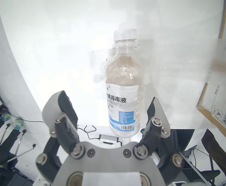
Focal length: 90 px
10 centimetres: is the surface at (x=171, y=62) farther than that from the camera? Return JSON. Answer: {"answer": true}
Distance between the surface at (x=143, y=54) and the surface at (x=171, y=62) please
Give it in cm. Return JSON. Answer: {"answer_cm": 5.3}
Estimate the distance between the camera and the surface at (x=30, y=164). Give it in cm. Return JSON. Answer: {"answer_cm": 204.3}
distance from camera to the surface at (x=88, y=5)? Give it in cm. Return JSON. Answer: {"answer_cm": 12.0}
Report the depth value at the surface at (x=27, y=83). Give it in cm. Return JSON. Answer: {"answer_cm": 20.6}
